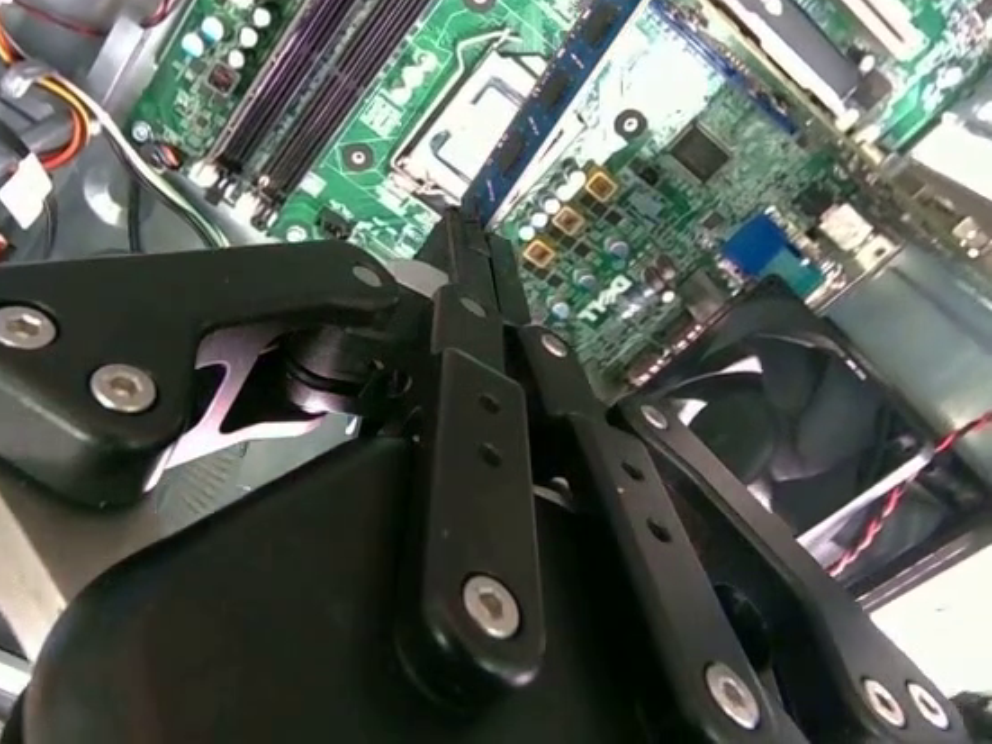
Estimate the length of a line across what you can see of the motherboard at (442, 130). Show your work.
Actual span ≈ 30.4 cm
Edges: (132, 130), (924, 130)
Apparent span = 924 − 132 = 792 px
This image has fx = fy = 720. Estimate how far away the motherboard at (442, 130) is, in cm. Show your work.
Depth = focal length × actual span / apparent span = 720 × 30.4 / 792 = 27.6 cm
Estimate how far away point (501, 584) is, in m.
0.068
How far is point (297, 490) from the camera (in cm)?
7.6
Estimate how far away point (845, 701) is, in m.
0.076
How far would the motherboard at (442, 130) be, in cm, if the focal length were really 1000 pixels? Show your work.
Depth = focal length × actual span / apparent span = 1000 × 30.4 / 792 = 38.4 cm
